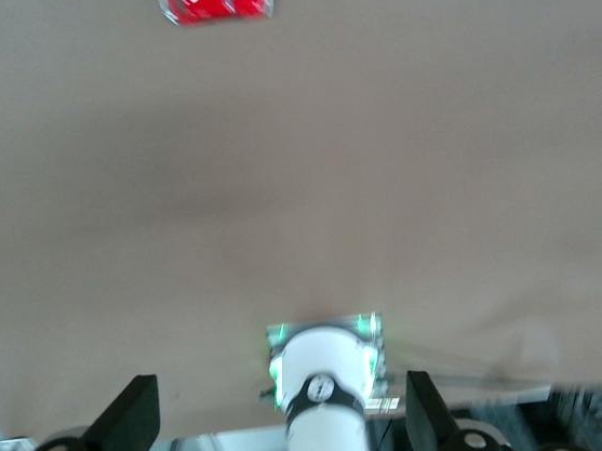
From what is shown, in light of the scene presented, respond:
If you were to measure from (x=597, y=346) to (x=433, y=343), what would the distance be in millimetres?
311

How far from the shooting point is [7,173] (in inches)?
22.01

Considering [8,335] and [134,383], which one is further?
[8,335]

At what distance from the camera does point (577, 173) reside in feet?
1.863

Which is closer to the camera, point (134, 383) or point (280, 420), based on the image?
point (134, 383)

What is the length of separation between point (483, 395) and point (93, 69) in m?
0.869

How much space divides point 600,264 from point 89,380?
90.8cm

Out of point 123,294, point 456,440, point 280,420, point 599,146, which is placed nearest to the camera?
point 456,440

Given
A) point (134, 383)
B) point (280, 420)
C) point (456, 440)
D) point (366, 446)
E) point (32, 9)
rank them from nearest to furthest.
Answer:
point (456, 440) → point (134, 383) → point (32, 9) → point (366, 446) → point (280, 420)

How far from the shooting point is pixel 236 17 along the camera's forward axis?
0.465 meters

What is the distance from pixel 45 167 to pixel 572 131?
69.4cm

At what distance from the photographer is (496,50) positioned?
48.3 centimetres

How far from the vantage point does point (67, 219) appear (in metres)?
0.596

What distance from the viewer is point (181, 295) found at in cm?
67.4

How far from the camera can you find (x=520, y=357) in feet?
2.520

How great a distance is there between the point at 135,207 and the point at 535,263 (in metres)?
0.611

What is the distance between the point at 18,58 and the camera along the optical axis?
0.484 metres

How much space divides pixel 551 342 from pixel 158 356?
0.710m

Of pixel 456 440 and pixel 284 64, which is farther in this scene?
pixel 284 64

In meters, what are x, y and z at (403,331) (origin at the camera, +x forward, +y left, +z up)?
(0.727, -0.179, -0.184)

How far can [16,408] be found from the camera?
2.692 ft

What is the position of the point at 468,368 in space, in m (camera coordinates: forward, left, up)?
(0.781, -0.317, -0.269)

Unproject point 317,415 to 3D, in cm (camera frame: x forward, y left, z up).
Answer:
(58.1, -2.3, -26.4)
